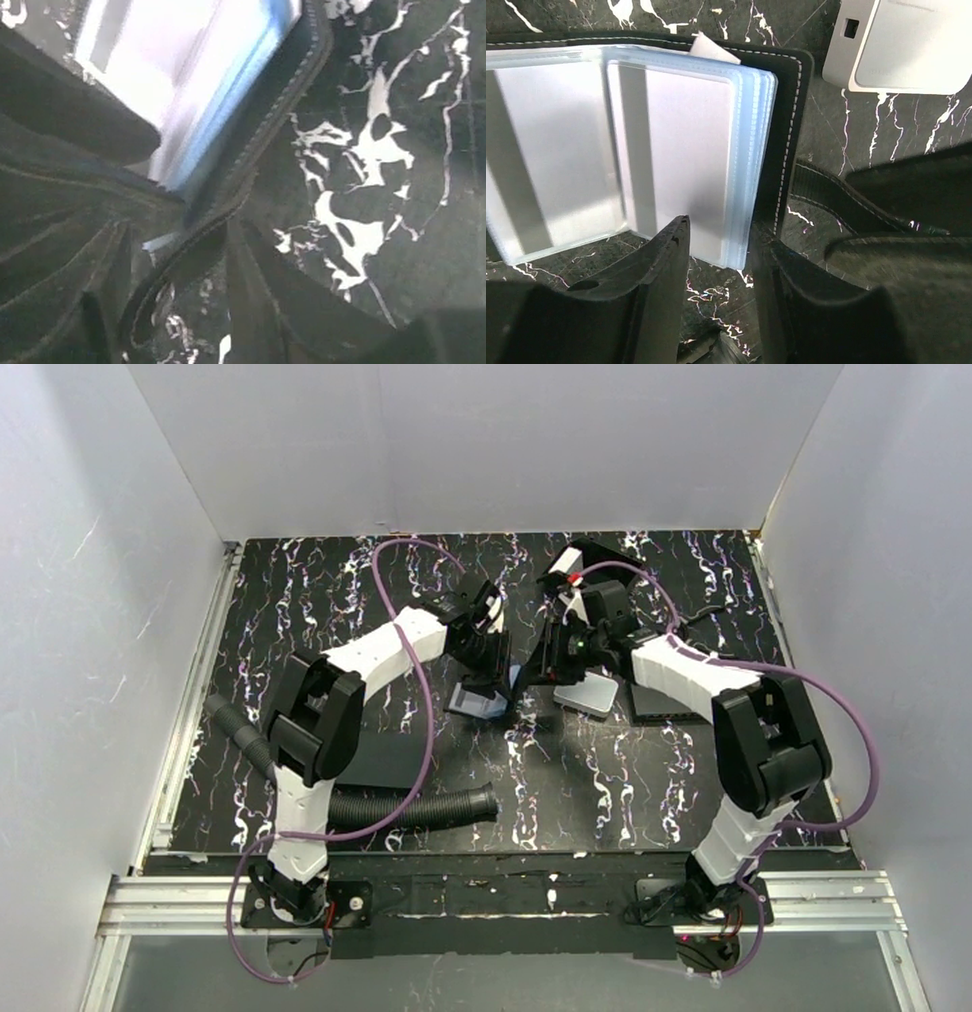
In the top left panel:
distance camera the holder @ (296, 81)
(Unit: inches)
About 7in
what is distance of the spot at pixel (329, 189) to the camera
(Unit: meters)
About 0.22m
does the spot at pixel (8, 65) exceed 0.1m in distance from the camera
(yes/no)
Yes
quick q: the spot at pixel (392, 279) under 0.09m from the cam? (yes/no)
No
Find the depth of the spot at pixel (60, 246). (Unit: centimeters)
About 17cm
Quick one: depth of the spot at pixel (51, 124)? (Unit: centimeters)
About 18cm
